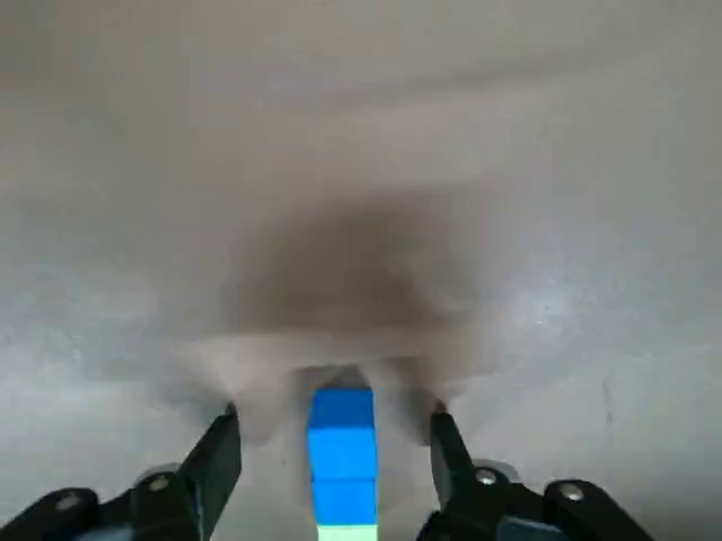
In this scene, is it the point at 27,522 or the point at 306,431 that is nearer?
the point at 27,522

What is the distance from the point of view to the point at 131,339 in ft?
0.45

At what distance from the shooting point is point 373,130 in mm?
118

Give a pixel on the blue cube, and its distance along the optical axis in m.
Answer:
[341, 433], 0.123 m

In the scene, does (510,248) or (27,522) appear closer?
(27,522)

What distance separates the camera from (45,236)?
12.7 cm

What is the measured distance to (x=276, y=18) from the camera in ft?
0.36

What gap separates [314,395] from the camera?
14.1cm

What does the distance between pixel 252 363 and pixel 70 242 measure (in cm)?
6.5

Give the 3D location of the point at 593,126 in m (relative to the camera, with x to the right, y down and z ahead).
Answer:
(0.063, -0.039, 0.117)

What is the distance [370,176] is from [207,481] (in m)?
0.09

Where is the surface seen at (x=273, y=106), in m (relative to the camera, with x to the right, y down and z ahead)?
(-0.024, -0.044, 0.116)

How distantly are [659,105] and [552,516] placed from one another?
107 millimetres

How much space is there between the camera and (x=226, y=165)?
0.12 meters

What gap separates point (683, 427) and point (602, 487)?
0.115 feet

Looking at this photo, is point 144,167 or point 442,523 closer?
point 442,523

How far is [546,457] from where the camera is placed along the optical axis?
154 millimetres

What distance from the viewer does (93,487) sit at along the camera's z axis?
15.8 cm
